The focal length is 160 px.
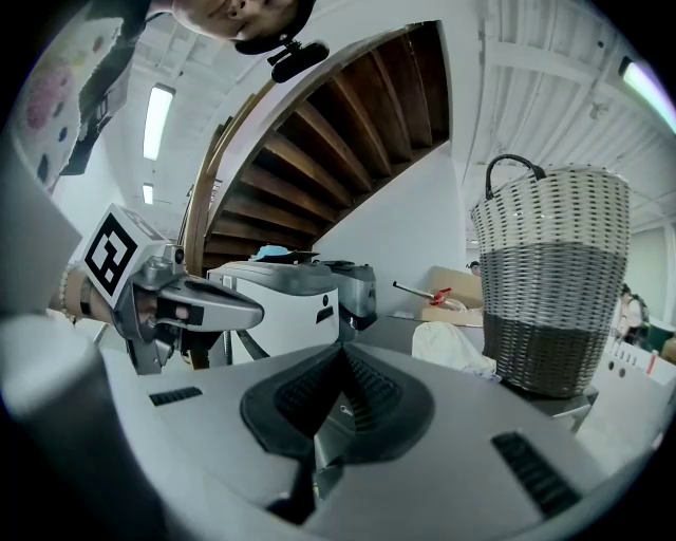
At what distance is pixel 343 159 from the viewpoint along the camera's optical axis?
1.142 metres

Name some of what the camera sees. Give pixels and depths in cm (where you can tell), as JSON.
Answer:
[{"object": "basket", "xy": [550, 285]}, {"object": "wooden stair underside", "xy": [339, 136], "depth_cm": 103.9}, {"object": "white machine", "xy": [281, 305], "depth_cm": 54.1}]

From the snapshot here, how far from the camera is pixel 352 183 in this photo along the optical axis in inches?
60.21

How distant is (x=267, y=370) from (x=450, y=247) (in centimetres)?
178.5

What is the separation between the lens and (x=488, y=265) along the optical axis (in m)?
0.306

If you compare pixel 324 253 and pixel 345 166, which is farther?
pixel 324 253

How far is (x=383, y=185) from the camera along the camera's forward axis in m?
1.628

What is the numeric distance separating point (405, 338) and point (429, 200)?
1.531 m

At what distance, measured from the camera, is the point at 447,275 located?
4.424 feet

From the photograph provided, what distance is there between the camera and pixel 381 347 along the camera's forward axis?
425 millimetres

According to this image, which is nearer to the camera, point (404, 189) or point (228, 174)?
point (228, 174)

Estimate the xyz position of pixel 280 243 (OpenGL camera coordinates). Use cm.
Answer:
(-72.4, 25.9, -176.3)

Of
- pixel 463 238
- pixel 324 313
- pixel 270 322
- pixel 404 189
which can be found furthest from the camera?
pixel 404 189

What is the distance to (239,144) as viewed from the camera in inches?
36.40

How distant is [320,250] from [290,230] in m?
0.443

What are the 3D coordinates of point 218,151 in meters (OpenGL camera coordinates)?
(-0.991, 0.909, -0.903)

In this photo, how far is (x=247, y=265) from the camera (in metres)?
0.622

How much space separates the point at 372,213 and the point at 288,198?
0.915m
